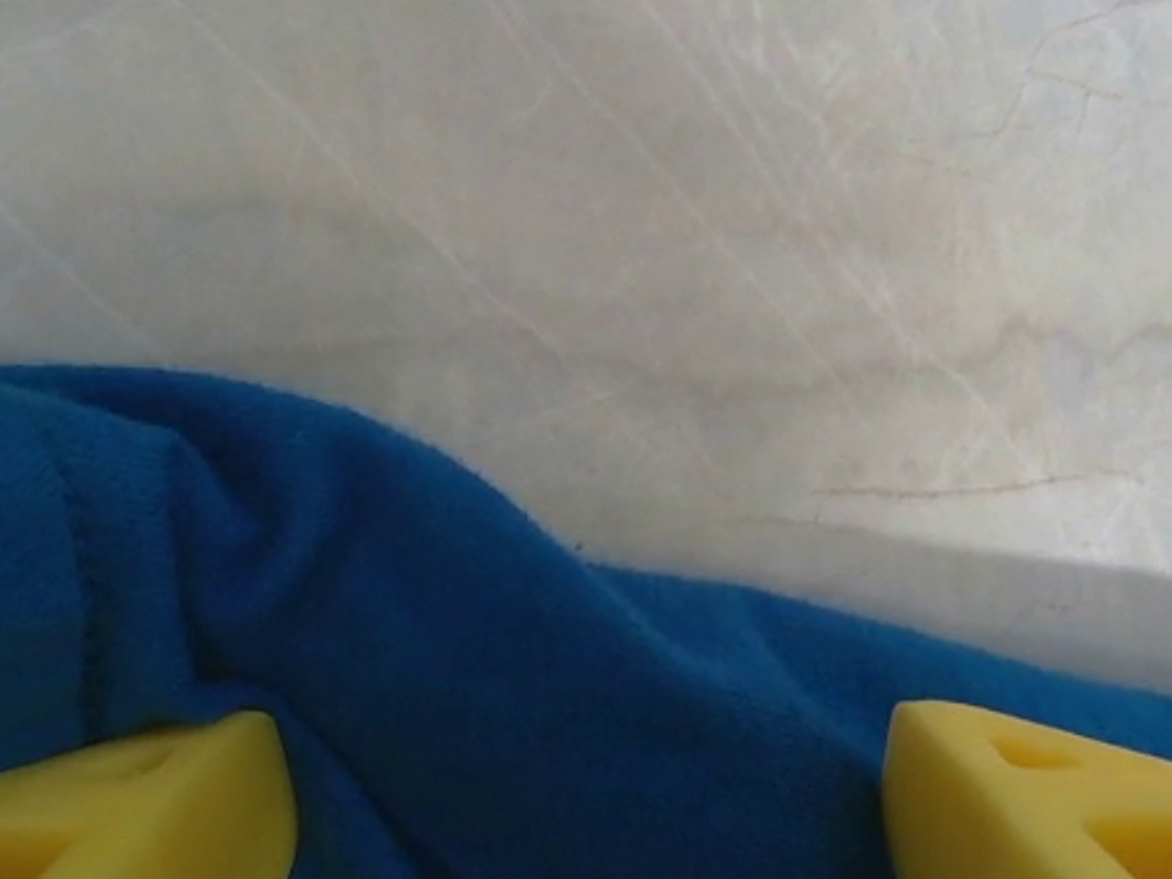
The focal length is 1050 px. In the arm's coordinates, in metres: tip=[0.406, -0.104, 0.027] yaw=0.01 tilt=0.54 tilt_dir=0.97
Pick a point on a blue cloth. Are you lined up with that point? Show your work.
Blue cloth: at (587, 781)
Spot straight below the gripper: (577, 761)
Error right in the picture ≈ 0.000 m
Error up in the picture ≈ -0.001 m
Picture right, in the arm's axes = (cos(yaw), sin(yaw)) = (cos(0.01), sin(0.01)) = (1.000, 0.010)
Picture up, in the arm's axes = (-sin(yaw), cos(yaw)) = (-0.010, 1.000)
Move = error right · picture right + error up · picture up = 0.000 · (1.000, 0.010) + (-0.001) · (-0.010, 1.000) = (0.000, -0.001) m
Goal = tip + move = (0.406, -0.104) + (0.000, -0.001) = (0.406, -0.105) m
Distance to move = √(0.000² + (-0.001)²) = 0.001 m
Lined up (within 0.02 m)? 0.001 < 0.02, so yes
